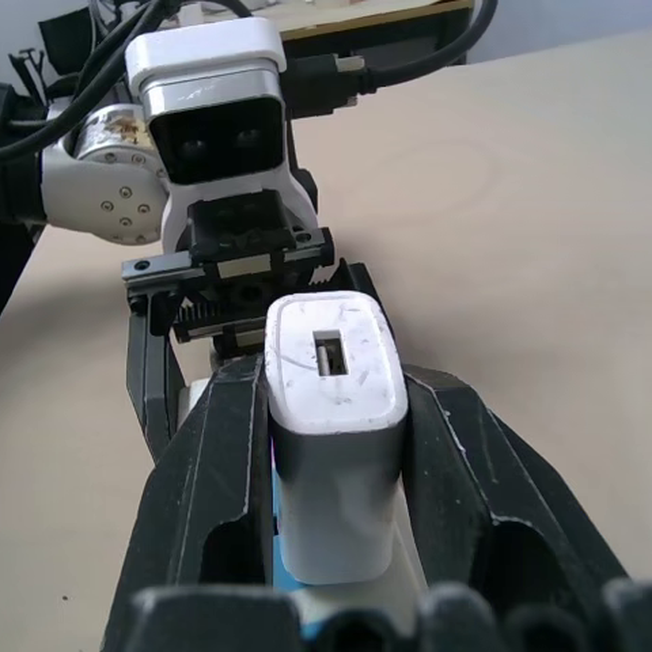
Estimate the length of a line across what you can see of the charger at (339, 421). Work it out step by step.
Physical span ≈ 5.8 cm
Edge pixels: (328, 292), (354, 583)
Apparent span = √((354 − 328)² + (583 − 292)²) = 292 px
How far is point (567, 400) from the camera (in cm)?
19.9
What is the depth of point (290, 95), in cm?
17.3
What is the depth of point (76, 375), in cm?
26.0
